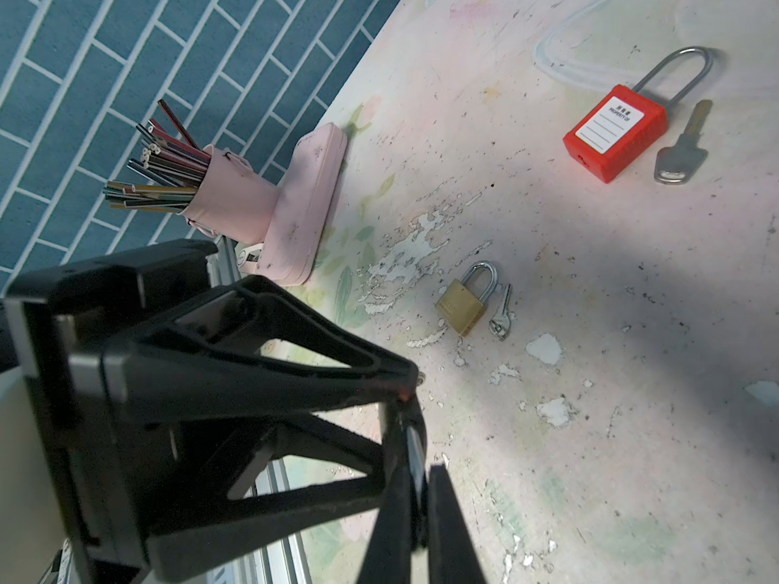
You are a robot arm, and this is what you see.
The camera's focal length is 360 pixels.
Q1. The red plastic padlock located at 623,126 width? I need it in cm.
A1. 3.7

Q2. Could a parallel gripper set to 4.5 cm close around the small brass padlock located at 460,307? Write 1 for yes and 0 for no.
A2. 1

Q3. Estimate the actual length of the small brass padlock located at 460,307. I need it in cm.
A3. 5.4

